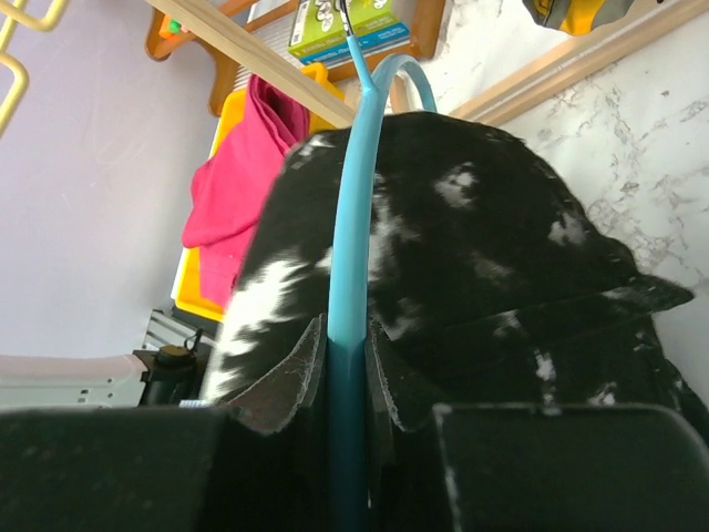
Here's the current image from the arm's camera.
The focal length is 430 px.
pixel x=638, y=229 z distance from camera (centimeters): 34.7
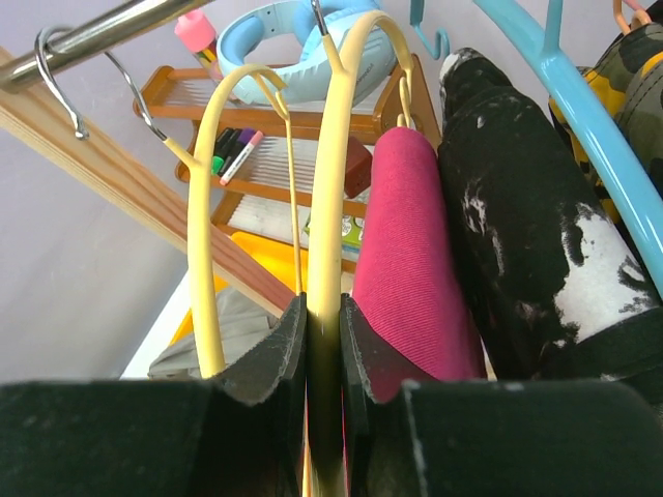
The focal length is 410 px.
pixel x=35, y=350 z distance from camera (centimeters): 73.4
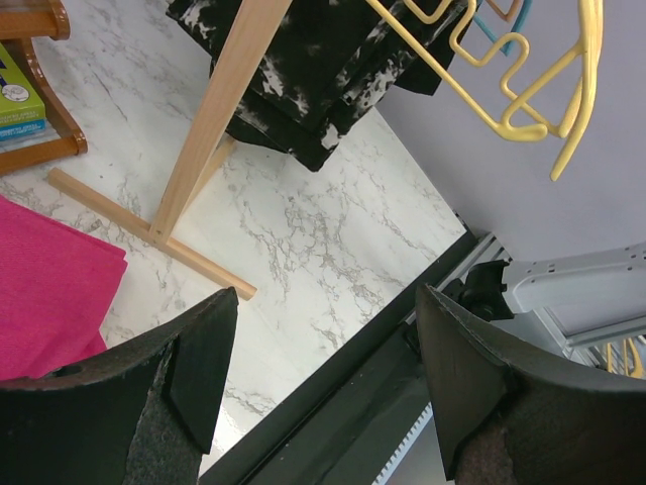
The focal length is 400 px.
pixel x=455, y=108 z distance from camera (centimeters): 82.1
